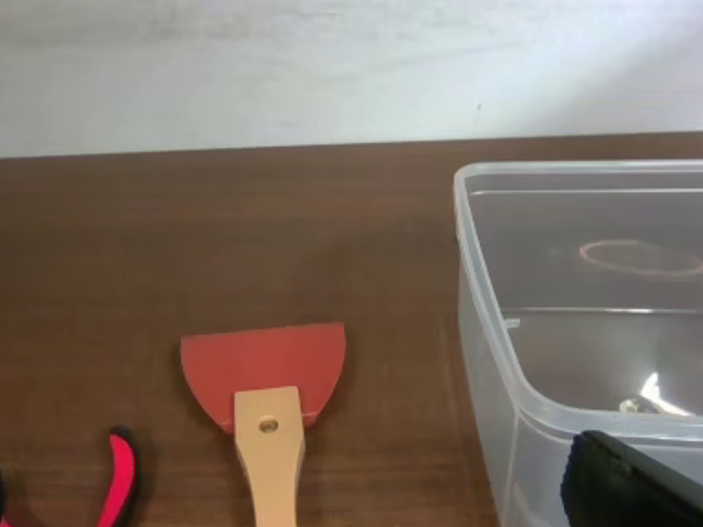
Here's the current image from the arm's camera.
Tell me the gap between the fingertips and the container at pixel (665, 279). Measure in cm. 33.3 centimetres
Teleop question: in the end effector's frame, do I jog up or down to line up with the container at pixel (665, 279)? down
